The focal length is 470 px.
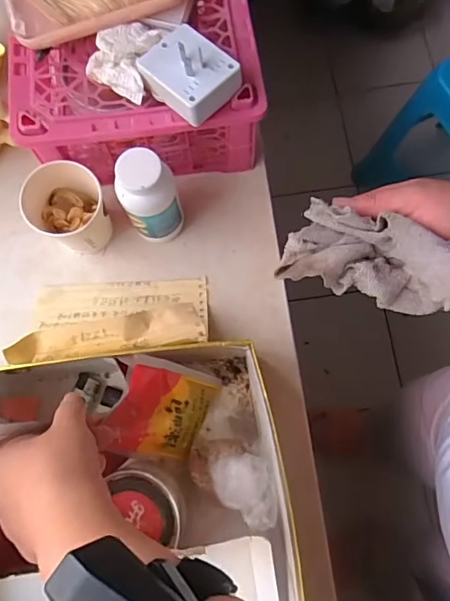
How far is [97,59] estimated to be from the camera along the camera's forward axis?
405 mm

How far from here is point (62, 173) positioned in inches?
18.52

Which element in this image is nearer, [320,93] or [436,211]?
[436,211]

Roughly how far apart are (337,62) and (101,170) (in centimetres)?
110.7

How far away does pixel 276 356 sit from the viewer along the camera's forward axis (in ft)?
1.540

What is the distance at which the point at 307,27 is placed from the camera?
48.38 inches

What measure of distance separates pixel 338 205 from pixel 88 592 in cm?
27.5

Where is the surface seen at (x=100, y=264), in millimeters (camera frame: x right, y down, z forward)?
(-130, -37, 489)

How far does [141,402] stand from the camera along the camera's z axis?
380 mm

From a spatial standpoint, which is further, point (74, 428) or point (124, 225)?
point (124, 225)

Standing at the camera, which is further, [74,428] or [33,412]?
[33,412]

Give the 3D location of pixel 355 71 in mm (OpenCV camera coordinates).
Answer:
(394, -689, 1388)

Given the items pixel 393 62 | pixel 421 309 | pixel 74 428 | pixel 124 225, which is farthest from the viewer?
pixel 393 62

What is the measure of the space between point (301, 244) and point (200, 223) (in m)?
0.181

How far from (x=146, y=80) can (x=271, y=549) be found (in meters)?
0.393

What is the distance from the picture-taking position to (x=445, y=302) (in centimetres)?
30.4

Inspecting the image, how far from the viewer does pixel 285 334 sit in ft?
1.525

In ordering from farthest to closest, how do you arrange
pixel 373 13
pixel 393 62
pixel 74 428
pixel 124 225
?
pixel 393 62 > pixel 373 13 > pixel 124 225 > pixel 74 428

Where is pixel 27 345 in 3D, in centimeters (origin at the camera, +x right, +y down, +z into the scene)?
(-16.7, 3.8, 40.0)

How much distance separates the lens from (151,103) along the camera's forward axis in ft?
1.344

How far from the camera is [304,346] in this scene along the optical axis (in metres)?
1.206

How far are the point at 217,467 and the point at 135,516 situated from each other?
0.269 ft

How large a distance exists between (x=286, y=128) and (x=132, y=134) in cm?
110.7
